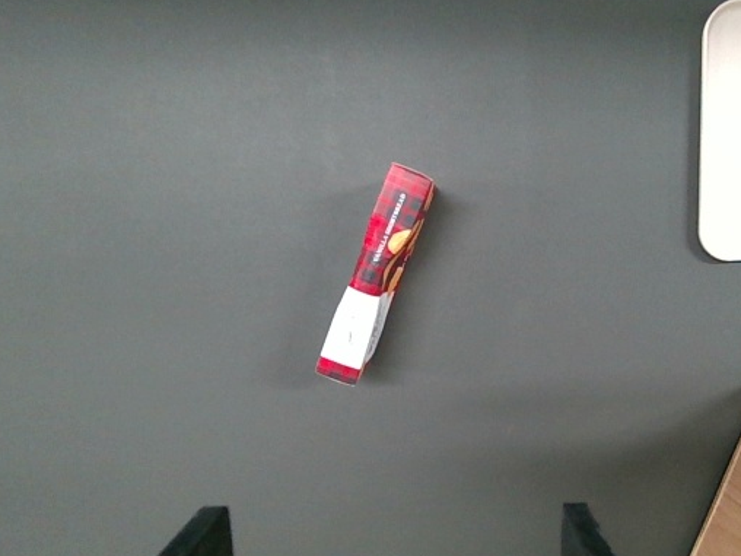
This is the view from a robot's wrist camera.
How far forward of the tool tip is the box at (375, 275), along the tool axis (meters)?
0.37
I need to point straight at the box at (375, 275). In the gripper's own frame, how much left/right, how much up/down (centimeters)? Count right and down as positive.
[-4, -4]
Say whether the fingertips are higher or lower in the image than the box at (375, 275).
lower
